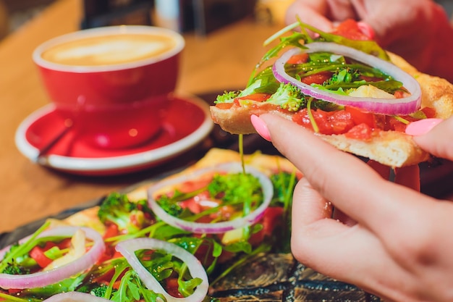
**Question:** how far the broccoli floret at (236,187) from the red coffee cup at (112,80)
**Answer:** It's about 126mm.

**Question:** Looking at this picture, how long is the red onion ring at (347,100)?
**Answer:** Around 70mm, longest side.

**Question:** Would the red coffee cup make it through a 50mm-wide passage? Write 1 for yes and 0 for no.
**Answer:** 0

**Question:** The length of the red saucer is what?
**Answer:** 138mm end to end.

**Question:** Depth of the red coffee cup from the viewer?
**Answer:** It's 487mm away.

**Question:** In terms of distance to the camera, which is greater: the red onion ring at (347,100) or the red saucer?
**Answer:** My answer is the red saucer.

